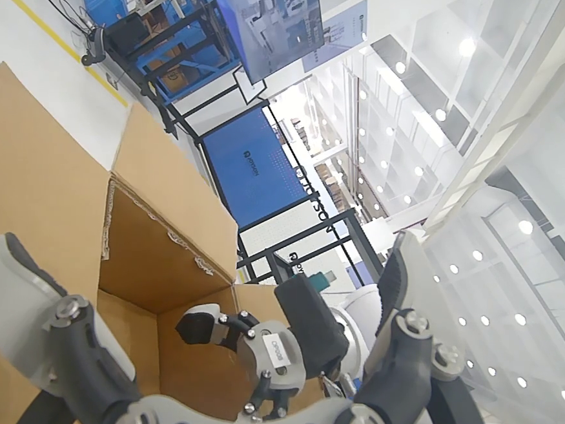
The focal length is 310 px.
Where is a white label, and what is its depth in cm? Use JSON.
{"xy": [273, 342], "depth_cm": 31.3}
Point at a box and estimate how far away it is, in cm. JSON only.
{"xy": [141, 238], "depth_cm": 38.2}
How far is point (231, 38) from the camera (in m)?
2.556
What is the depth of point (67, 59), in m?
1.935
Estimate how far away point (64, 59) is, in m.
1.891
